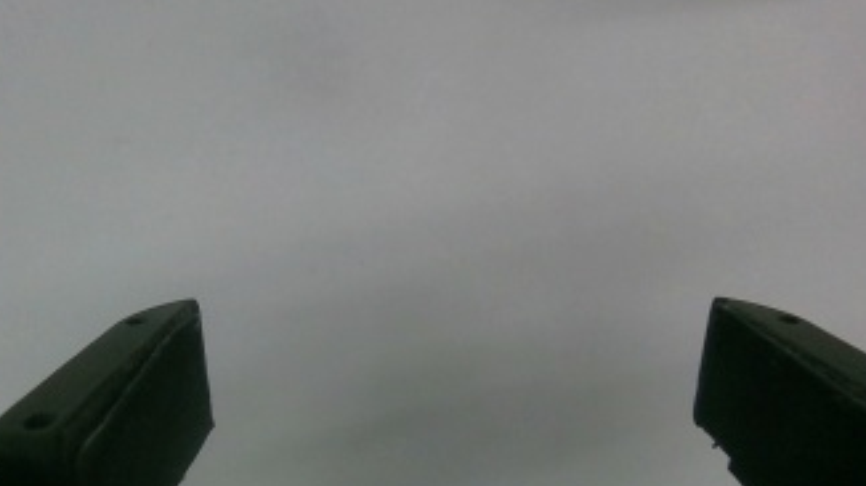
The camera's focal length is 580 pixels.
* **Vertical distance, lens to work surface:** 0.181m
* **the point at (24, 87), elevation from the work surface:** 0.000m
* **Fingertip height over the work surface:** 0.073m
